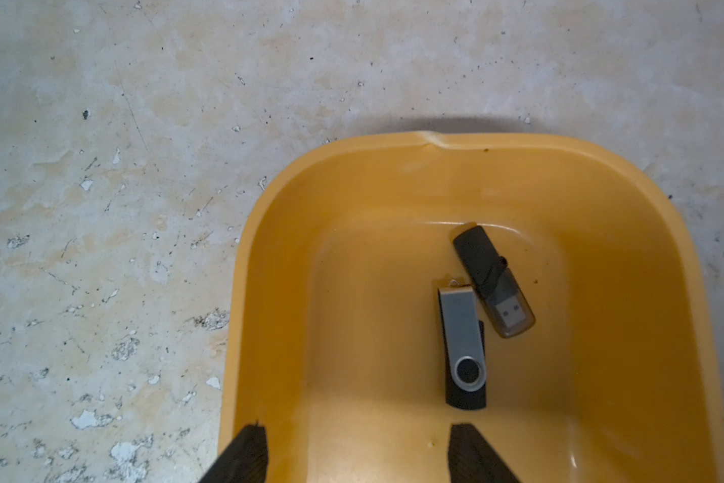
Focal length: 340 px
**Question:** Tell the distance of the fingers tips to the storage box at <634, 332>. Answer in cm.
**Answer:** Roughly 12.2 cm.

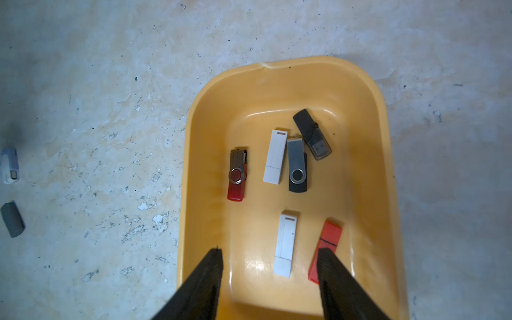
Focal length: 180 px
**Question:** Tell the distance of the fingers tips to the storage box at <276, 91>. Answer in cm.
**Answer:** Roughly 14.4 cm.

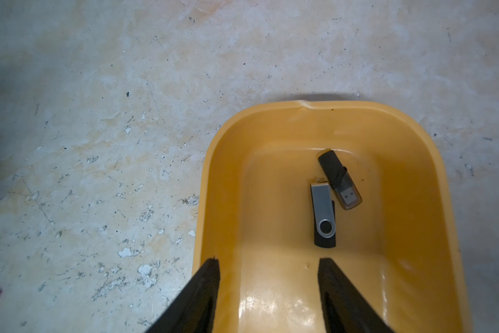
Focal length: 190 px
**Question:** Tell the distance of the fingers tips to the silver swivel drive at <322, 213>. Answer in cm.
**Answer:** Roughly 9.2 cm.

